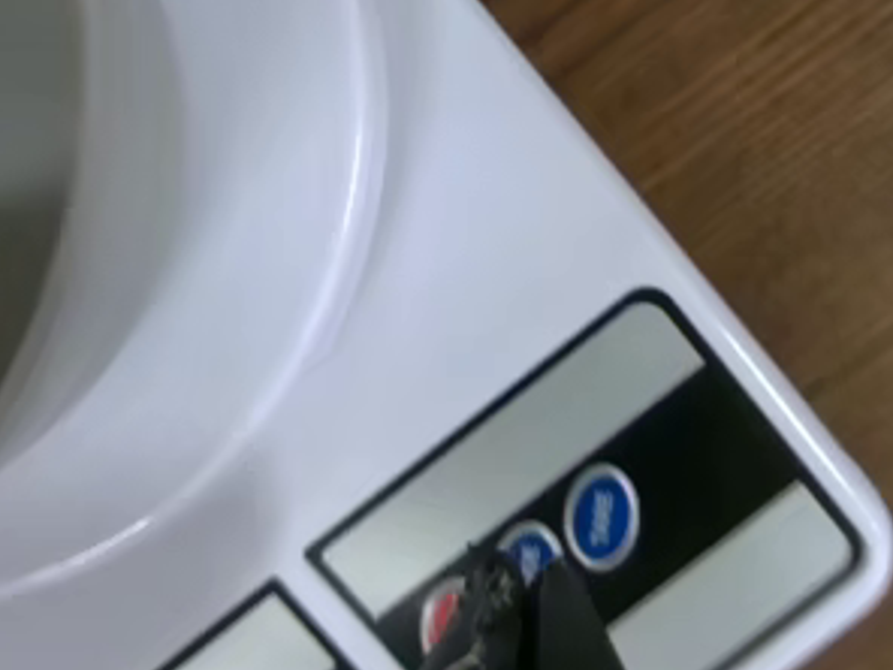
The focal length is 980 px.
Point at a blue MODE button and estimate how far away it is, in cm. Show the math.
Location: (598, 520)
Opposite edges: (601, 466), (601, 571)
Size in the image = 571 - 466 = 105 px
Actual size ≈ 1.6 cm
Depth = focal length × actual size / size in the image = 980 × 1.6 / 105 = 14.9 cm
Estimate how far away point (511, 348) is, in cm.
14.8
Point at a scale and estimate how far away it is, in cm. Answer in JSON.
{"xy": [143, 629], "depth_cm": 15.1}
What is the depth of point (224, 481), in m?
0.150
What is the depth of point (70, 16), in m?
0.132
